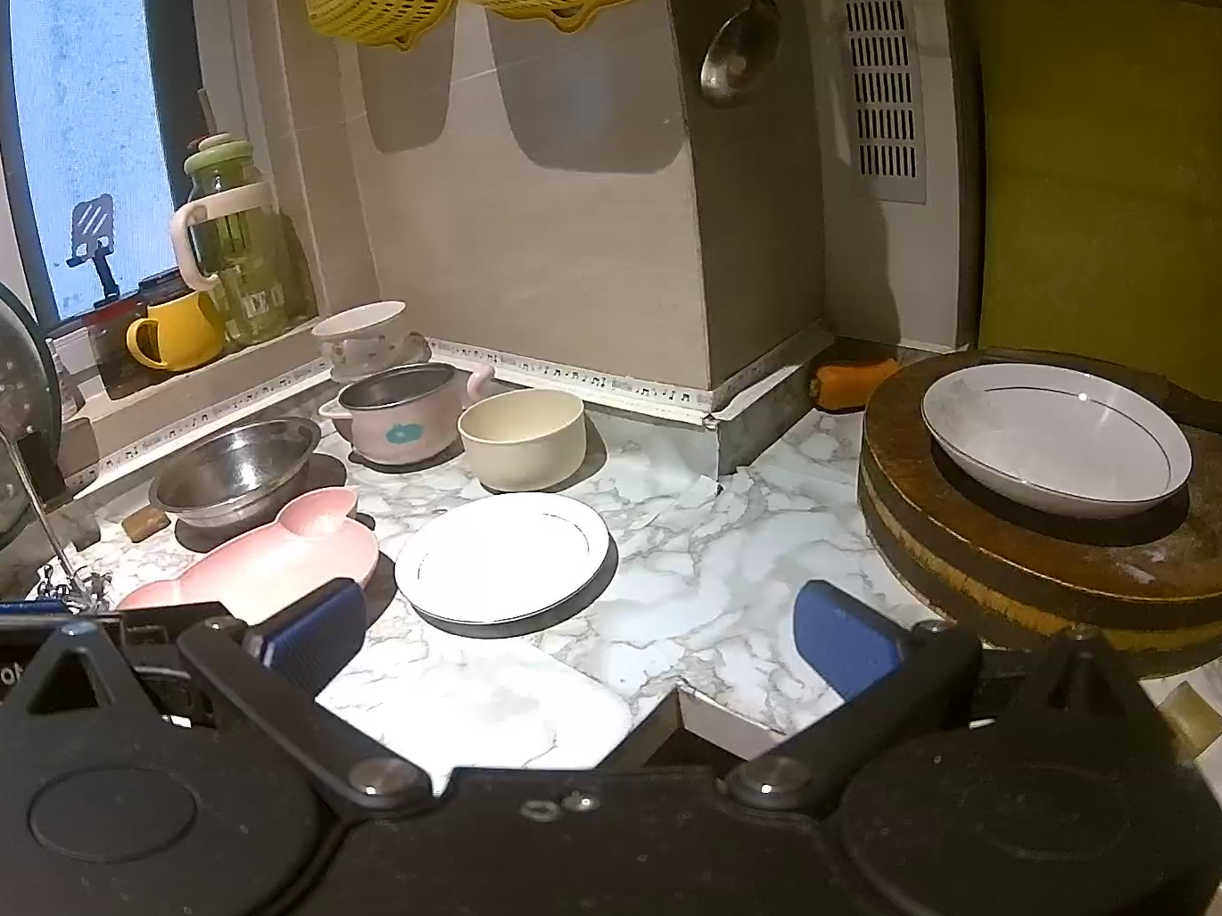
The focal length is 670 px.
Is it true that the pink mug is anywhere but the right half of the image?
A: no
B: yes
B
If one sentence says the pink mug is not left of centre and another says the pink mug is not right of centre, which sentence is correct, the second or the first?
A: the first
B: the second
B
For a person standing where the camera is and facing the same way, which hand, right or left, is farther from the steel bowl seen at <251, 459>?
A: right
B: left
A
